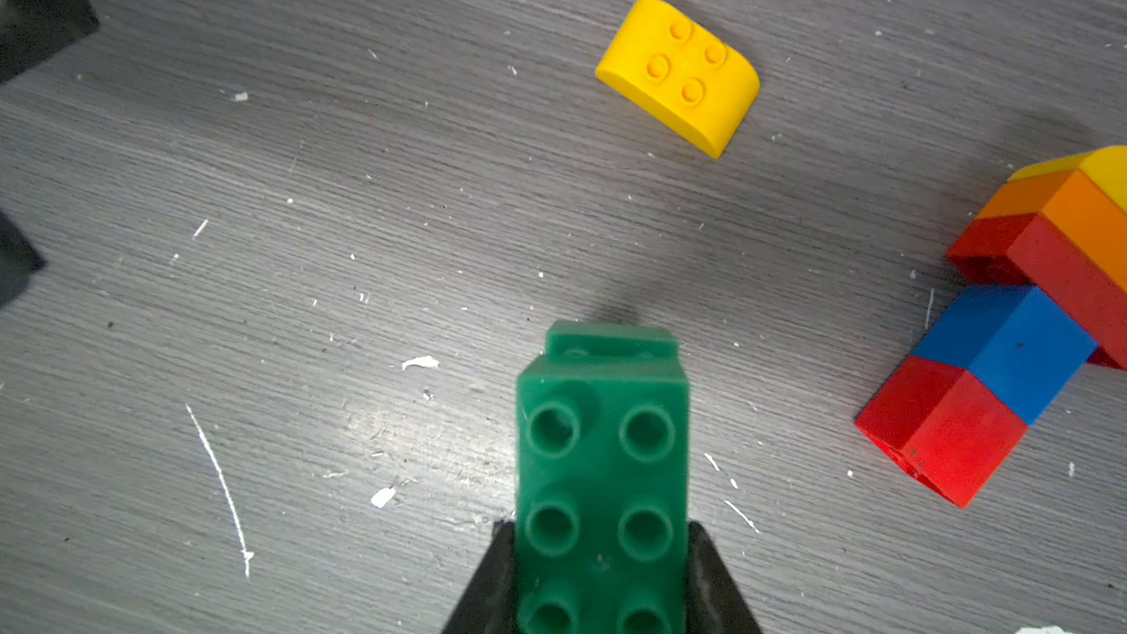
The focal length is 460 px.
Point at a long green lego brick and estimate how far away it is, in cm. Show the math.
Pixel: (604, 390)
Opposite edges: (517, 503), (685, 506)
Size in pixels = √((685 − 517)² + (506 − 503)²) = 168 px
True size ≈ 3.0 cm
Depth = focal length × true size / size in pixels = 460 × 3.0 / 168 = 8.2 cm
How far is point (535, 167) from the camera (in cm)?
19.7
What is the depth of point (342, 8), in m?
0.196
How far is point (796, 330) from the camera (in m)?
0.197
